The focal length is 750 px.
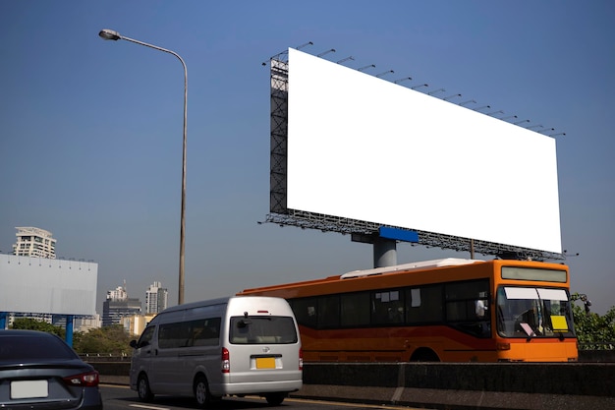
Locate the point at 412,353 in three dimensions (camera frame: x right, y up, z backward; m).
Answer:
(2.71, -3.85, -19.34)

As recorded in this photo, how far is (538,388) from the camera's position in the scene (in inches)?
430

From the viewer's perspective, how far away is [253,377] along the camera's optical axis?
1398cm

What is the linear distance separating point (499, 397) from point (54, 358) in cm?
672

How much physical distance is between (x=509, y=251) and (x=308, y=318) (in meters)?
52.5

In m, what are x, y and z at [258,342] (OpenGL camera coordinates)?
(-0.93, -2.64, -14.32)

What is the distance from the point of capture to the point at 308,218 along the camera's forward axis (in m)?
53.3

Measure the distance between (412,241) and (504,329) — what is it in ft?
139

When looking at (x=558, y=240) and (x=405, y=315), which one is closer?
(x=405, y=315)

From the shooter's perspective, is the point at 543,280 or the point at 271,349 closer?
the point at 271,349

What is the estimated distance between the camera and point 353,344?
21.5 metres

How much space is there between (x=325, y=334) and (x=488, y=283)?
6.73 meters

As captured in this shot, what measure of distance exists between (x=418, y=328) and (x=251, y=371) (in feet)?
21.4

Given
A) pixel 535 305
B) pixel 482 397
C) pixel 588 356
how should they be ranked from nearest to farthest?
pixel 482 397, pixel 535 305, pixel 588 356

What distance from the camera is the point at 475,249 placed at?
68562mm

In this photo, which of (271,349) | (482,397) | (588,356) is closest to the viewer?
(482,397)

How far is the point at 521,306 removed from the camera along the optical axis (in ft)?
57.1

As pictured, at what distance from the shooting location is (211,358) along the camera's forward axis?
14.2m

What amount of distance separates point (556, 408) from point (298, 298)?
14.1 metres

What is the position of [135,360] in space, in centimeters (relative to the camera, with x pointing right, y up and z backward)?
(-406, -365, -1756)

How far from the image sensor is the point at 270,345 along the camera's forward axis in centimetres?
1441

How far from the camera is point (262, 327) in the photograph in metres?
14.6
